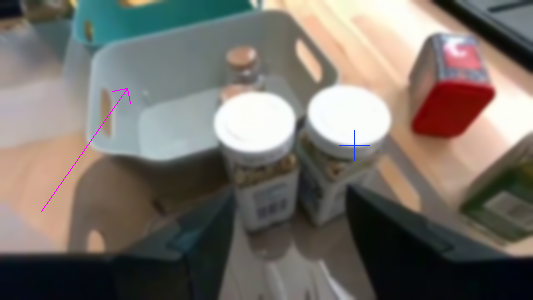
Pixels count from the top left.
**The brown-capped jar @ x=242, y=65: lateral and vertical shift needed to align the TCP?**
Left 1.3 inches, up 1.5 inches

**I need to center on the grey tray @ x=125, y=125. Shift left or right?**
Left

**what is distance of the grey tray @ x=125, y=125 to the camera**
About 10.3 inches

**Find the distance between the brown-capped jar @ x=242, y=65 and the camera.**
About 10.1 inches

